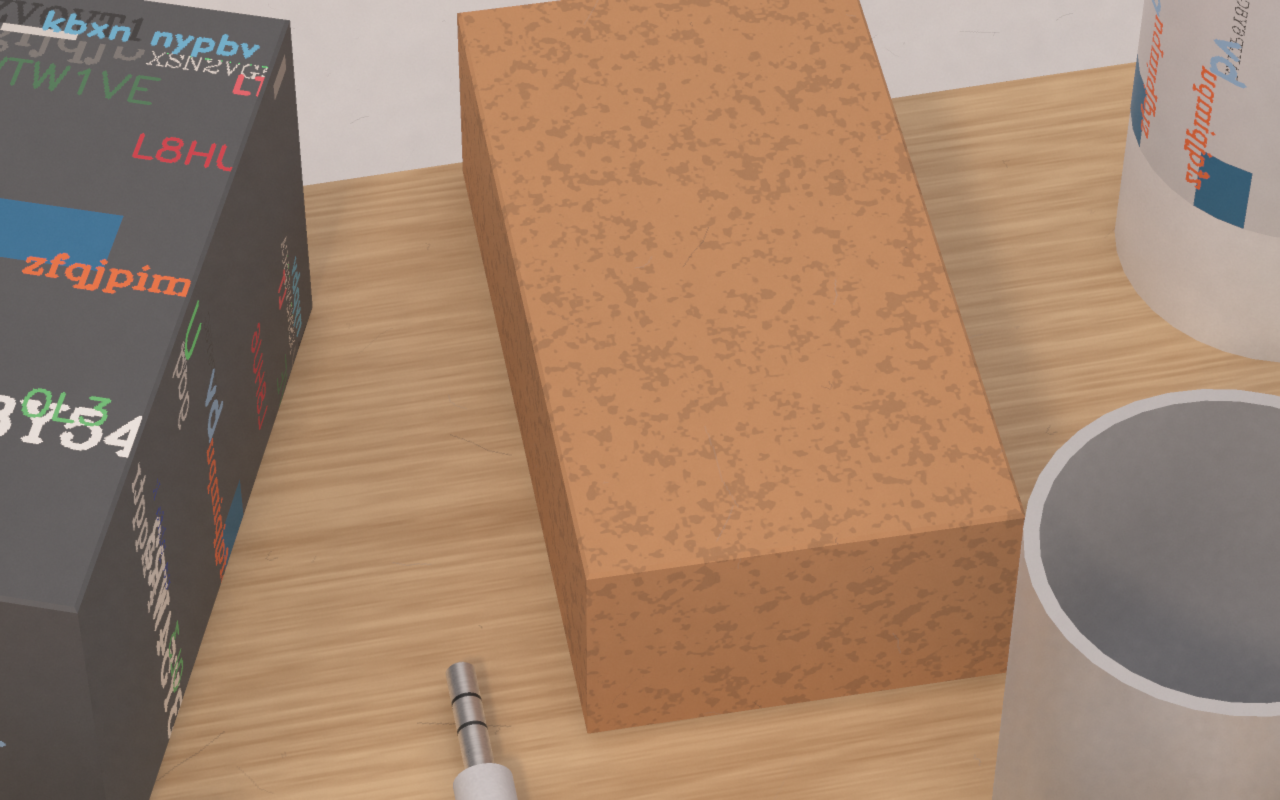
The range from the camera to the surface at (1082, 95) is 39.4 inches.
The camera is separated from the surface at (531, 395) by 35.2 inches.
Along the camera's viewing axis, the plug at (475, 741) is 33.9 inches out.
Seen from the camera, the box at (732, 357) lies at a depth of 34.4 inches.
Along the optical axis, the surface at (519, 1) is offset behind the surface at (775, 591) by 48.6 inches.
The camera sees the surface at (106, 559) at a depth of 31.3 inches.
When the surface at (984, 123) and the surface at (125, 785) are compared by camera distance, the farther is the surface at (984, 123).
